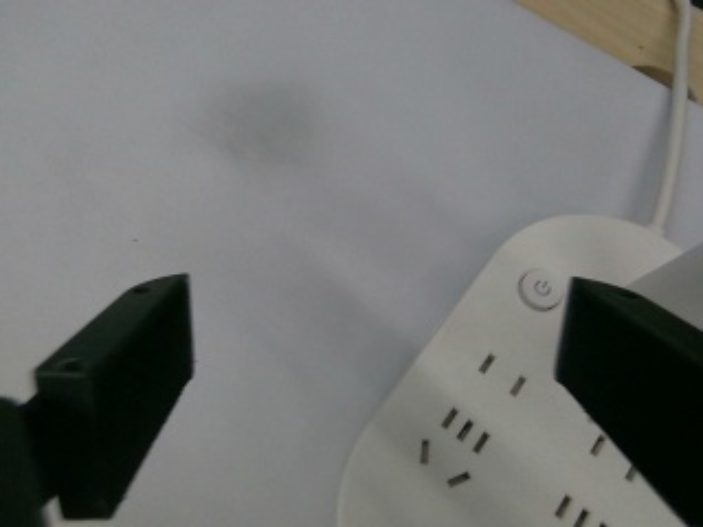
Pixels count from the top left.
> Of point (187,53) and the power button at pixel (541,288), which lies nearer to the camera?
the power button at pixel (541,288)
> Which sits further from the lens, point (341,422) or point (161,174)?
point (161,174)
> Find the distance between point (330,167) and the camera. Report lengths in cm.
23.7 cm
> Camera-to-point (225,77) range? Report lengths in cm.
25.7 cm
> Find the distance between point (161,174) and the power button at pixel (541,288). Report lengths in cm.
18.2 cm
